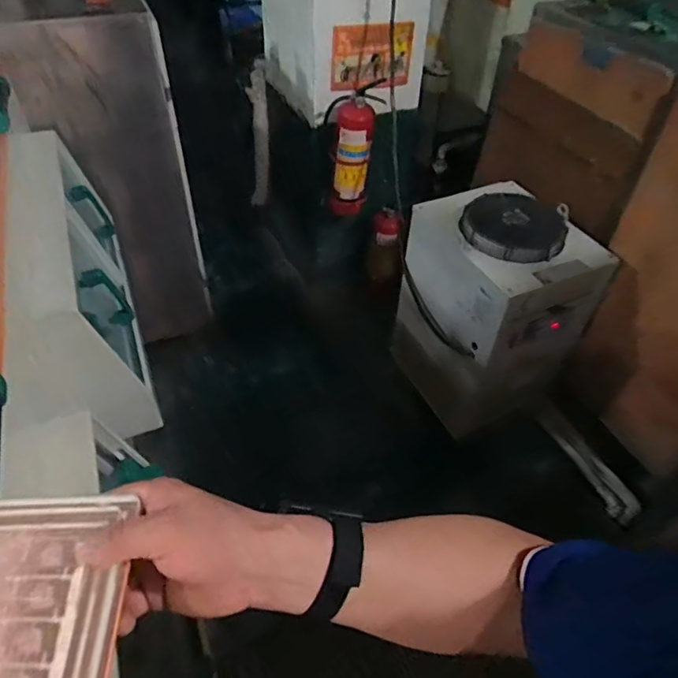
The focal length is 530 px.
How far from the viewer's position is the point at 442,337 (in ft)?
5.565

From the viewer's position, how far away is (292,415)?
246.5 centimetres

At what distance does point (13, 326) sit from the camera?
753 mm

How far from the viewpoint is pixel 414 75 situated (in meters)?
1.908

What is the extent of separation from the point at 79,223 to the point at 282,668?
1151 mm

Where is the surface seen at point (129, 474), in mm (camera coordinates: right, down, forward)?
(-318, 206, 797)

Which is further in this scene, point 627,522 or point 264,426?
point 264,426

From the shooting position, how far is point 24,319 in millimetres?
772

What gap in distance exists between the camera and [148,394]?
1.084 metres

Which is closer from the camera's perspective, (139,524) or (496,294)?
(139,524)

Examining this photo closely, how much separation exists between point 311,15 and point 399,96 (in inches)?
18.54

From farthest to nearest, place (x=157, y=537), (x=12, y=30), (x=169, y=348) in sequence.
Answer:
(x=169, y=348) > (x=12, y=30) > (x=157, y=537)

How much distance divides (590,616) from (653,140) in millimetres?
1225

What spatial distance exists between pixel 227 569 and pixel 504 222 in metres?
1.423

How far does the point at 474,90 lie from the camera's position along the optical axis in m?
2.069

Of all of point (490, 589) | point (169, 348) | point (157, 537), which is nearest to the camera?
point (157, 537)

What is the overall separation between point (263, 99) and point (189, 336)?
44.18 inches

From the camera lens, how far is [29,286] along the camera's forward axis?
0.831 metres

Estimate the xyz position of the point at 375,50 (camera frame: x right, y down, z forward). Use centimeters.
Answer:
(12.6, -99.0, 180.0)

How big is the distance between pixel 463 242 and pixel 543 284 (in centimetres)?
25.1

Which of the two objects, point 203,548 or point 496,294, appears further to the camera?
point 496,294

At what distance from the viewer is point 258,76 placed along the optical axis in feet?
7.611

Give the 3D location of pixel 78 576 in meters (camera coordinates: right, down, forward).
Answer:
(-0.166, 0.151, 0.334)
